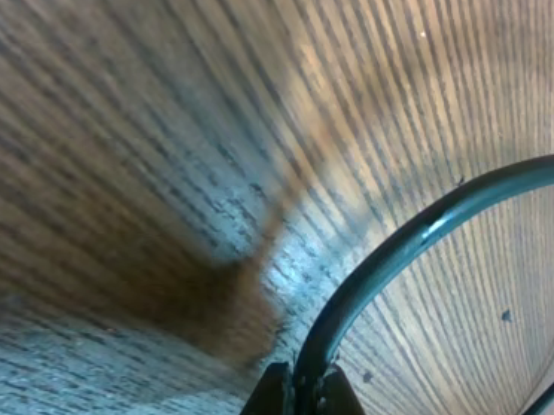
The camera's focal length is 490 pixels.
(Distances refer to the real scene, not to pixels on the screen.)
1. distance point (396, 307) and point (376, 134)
approx. 5.1 cm
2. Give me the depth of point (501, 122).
approx. 10.6 cm
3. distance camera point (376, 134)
approx. 8.6 cm
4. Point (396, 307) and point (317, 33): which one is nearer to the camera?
point (317, 33)
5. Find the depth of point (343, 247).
approx. 9.5 cm
